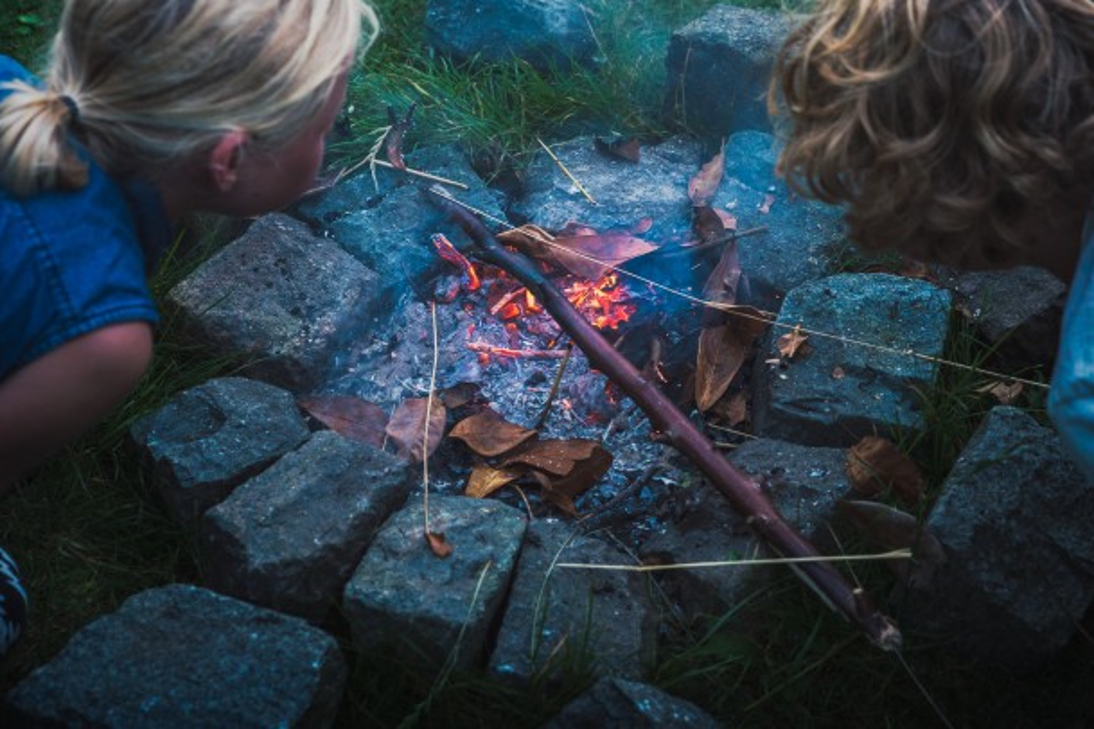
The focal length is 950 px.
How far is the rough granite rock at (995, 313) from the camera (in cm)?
271.0
